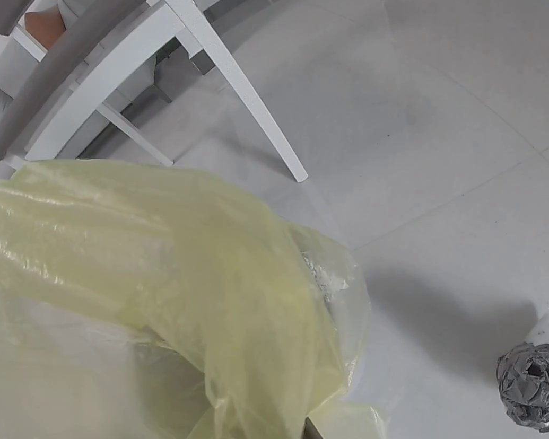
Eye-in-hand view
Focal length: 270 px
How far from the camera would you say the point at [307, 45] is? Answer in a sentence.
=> Measured from the camera, the point at [307, 45] is 852 mm away.
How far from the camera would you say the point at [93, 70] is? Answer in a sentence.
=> Measured from the camera, the point at [93, 70] is 306 mm away.
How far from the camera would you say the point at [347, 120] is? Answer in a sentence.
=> Measured from the camera, the point at [347, 120] is 596 mm away.
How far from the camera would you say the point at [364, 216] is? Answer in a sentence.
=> Measured from the camera, the point at [364, 216] is 464 mm away.
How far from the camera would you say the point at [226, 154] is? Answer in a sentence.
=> Measured from the camera, the point at [226, 154] is 745 mm away.
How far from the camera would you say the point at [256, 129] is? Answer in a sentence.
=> Measured from the camera, the point at [256, 129] is 736 mm away.
